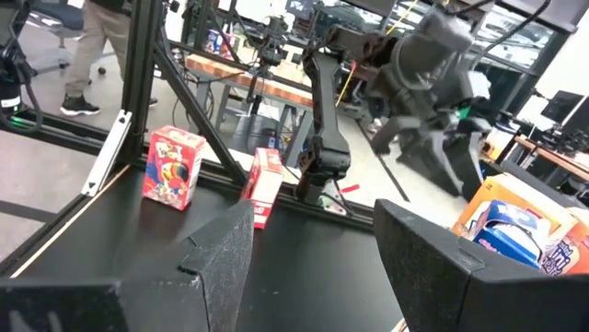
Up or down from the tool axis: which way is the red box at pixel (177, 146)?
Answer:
down
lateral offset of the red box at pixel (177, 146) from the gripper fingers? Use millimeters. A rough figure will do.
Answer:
left 187mm
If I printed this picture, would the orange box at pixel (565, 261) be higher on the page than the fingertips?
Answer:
no
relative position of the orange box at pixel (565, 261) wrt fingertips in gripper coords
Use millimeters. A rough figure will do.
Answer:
right 245mm, down 127mm, forward 132mm
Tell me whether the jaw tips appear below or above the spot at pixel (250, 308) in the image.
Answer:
above
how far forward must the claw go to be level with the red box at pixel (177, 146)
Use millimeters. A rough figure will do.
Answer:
341mm
